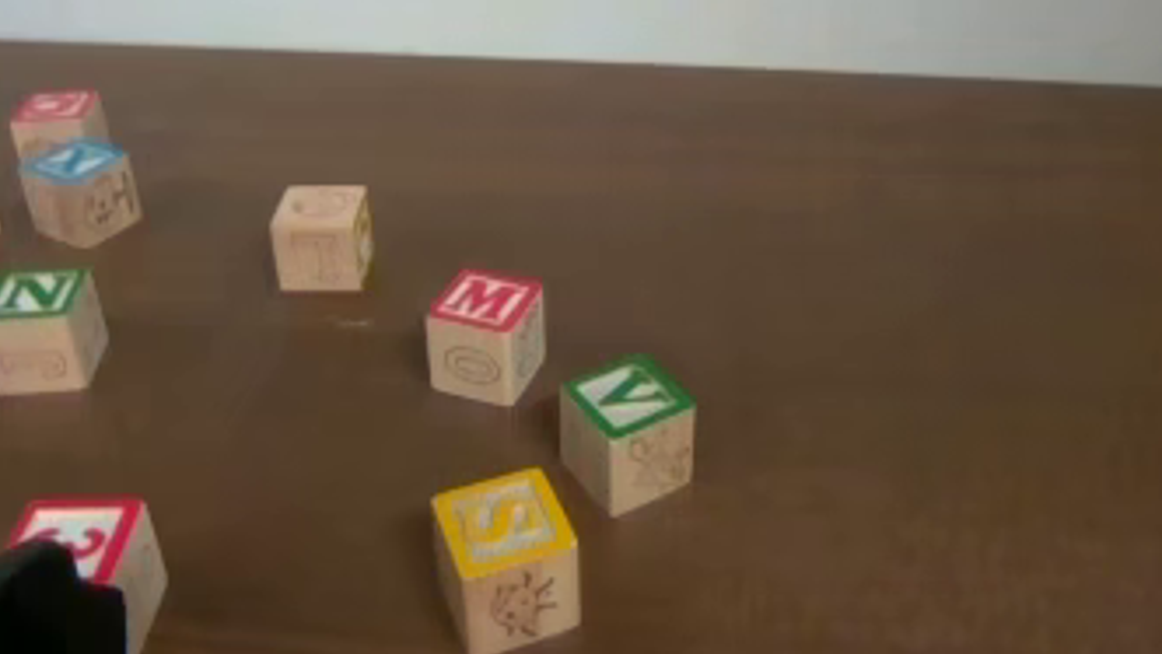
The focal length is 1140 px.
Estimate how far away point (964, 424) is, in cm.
37.3
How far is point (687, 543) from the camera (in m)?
0.325
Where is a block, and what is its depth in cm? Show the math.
Position in the image: (502, 526)
Endpoints: (486, 484), (530, 643)
Size in pixels = √((530 − 486)² + (643 − 484)²) = 165 px
Physical size ≈ 4.1 cm
Distance from the camera = focal length × physical size ÷ size in pixels = 1140 × 4.1 ÷ 165 = 28.3 cm
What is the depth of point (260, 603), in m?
0.303
